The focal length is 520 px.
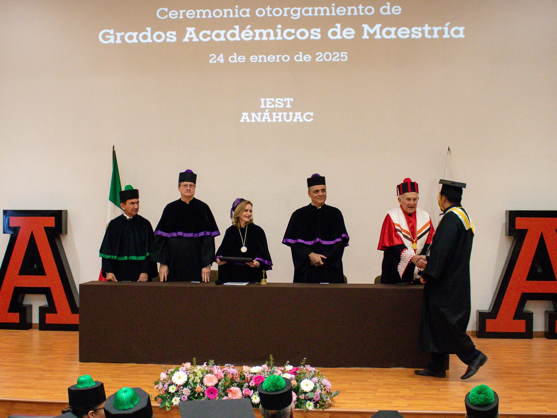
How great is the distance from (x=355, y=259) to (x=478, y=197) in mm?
1510

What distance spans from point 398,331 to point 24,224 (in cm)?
435

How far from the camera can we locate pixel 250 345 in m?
4.19

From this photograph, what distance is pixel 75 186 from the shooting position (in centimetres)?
603

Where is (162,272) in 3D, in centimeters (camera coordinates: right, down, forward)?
(-110, 60, 486)

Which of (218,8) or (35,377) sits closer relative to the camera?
(35,377)

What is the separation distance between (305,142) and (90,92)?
8.37ft

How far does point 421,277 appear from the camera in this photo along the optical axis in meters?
3.94

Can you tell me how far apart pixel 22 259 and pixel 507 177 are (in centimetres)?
554

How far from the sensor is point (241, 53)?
5850 mm

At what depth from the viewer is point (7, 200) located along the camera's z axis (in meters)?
6.11

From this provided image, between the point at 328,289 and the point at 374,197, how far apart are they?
1.90 m

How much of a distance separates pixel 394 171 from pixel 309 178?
1.26m

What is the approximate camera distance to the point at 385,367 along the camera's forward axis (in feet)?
13.6

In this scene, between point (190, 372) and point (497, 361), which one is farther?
point (497, 361)

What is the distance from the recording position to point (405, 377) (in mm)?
3964

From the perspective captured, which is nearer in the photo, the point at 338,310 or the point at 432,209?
the point at 338,310

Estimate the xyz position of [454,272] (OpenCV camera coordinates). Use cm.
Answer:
(133, 48, 390)

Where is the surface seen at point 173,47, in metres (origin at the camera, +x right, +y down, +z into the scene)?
(-1.20, -1.84, 5.89)

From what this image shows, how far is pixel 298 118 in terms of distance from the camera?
5.80 m

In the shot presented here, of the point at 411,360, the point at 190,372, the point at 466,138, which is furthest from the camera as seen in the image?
the point at 466,138

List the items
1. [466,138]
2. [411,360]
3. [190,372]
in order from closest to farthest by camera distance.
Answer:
[190,372]
[411,360]
[466,138]

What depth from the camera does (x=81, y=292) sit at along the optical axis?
14.2ft
